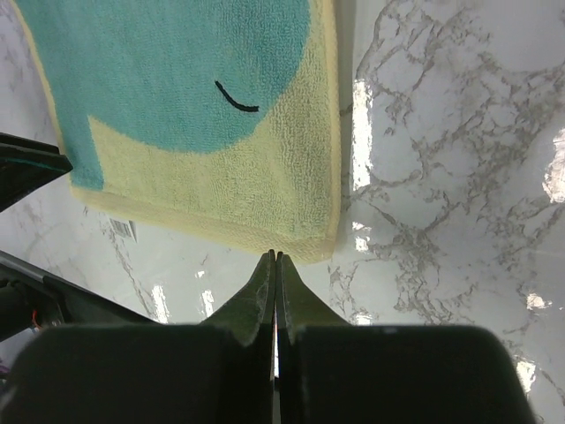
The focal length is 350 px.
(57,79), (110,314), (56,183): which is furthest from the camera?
(110,314)

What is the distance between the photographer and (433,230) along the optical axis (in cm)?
14.7

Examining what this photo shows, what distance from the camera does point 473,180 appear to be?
133 millimetres

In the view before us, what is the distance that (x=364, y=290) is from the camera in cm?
17.6

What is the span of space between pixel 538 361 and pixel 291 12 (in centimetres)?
17.7

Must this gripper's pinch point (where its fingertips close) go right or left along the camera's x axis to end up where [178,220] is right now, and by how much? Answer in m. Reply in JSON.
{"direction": "left", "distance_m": 0.067}

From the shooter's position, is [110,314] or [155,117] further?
[110,314]

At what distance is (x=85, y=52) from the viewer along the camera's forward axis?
9.15 inches

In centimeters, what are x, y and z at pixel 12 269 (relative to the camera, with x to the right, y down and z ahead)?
(-36.6, 7.8, 46.6)

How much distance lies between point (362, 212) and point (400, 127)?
4.2 cm

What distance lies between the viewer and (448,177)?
13.7 cm

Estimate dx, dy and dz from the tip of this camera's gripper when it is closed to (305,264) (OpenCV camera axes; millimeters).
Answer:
(16, 8, 43)

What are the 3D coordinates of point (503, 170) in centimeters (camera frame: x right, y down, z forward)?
(8.2, -1.6, 12.6)

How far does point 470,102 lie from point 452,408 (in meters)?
0.12

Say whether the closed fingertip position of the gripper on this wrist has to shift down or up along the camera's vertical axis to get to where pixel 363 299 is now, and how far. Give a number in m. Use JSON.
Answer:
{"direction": "down", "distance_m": 0.024}

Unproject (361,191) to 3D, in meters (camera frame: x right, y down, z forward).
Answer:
(0.037, -0.010, 0.160)

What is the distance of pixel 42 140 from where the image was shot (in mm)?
314

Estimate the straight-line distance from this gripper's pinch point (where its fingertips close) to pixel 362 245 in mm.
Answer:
46

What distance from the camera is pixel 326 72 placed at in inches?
5.70

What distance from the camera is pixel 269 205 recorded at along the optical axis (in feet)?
0.60

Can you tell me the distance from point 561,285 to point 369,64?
112 mm

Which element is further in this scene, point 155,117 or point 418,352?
point 155,117

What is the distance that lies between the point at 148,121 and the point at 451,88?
6.80 inches

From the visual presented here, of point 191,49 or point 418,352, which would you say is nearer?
point 418,352

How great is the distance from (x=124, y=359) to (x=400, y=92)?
0.14 meters

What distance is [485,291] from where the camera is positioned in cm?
14.4

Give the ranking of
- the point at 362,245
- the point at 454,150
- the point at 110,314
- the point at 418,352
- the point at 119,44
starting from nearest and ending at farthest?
the point at 418,352
the point at 454,150
the point at 362,245
the point at 119,44
the point at 110,314
